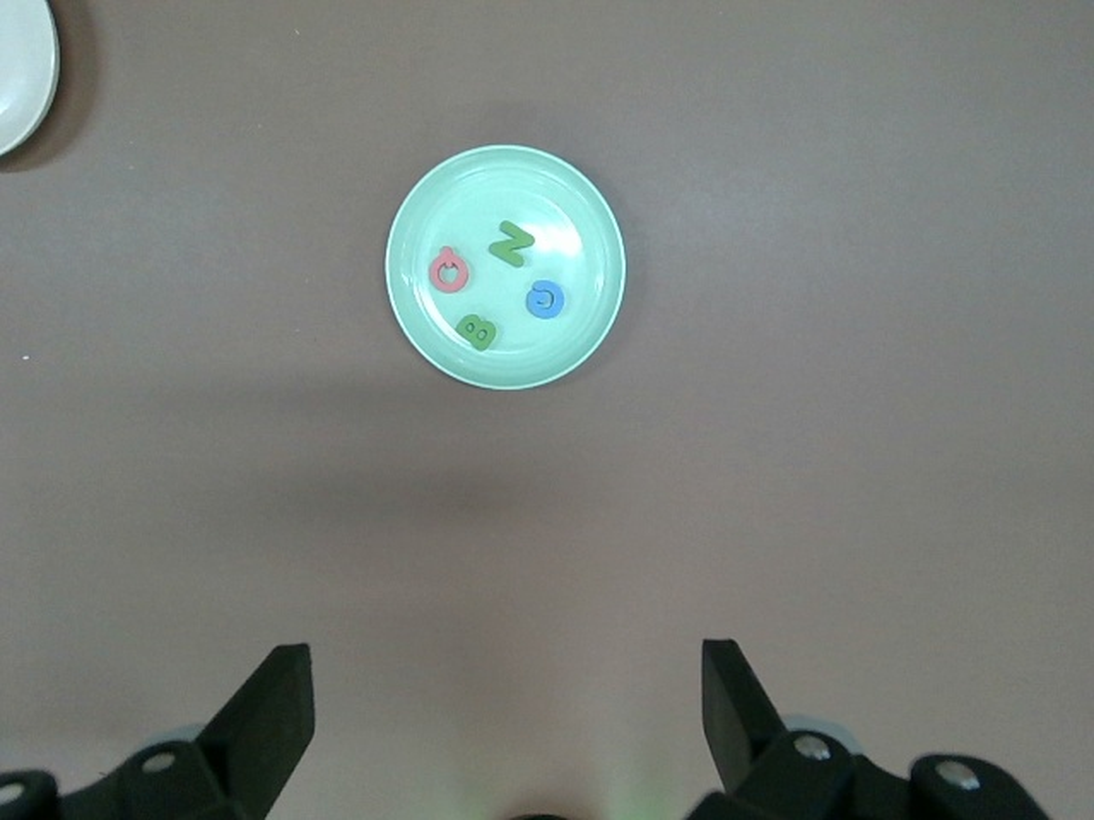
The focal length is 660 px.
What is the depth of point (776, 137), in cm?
54.4
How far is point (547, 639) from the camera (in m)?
0.63
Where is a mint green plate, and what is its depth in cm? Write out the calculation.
Location: (506, 263)
Opposite edges: (505, 146), (505, 388)
Apparent size = 388 - 146 = 242 px
True size ≈ 19.9 cm
Depth = focal length × true size / apparent size = 660 × 19.9 / 242 = 54.3 cm
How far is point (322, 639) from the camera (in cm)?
63.8
